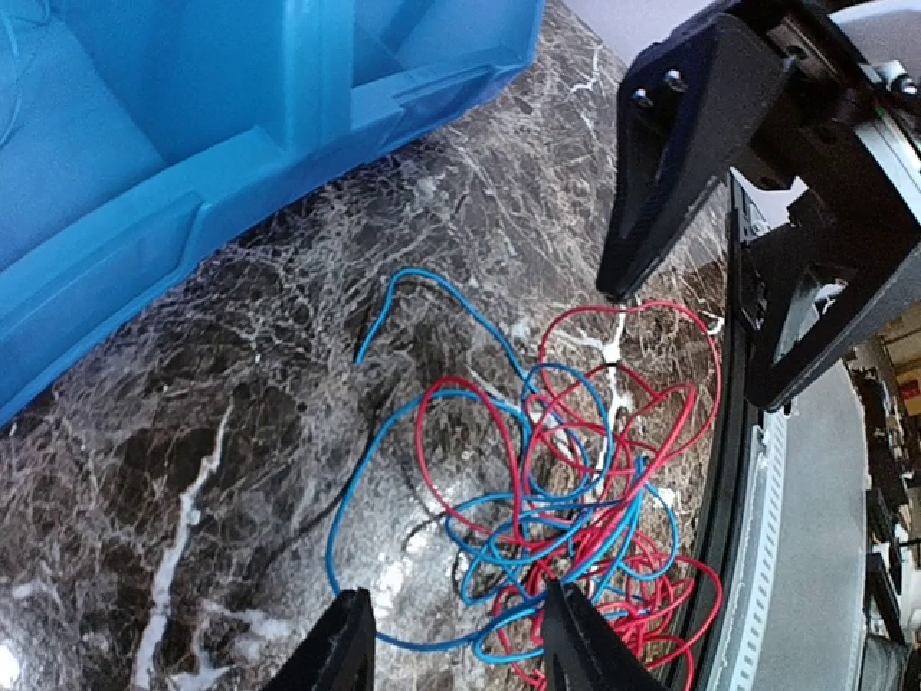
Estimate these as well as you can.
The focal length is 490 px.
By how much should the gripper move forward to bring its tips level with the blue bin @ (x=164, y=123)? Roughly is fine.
About 9 cm.
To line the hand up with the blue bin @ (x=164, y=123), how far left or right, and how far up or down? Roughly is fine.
Left: 10 cm, then up: 10 cm.
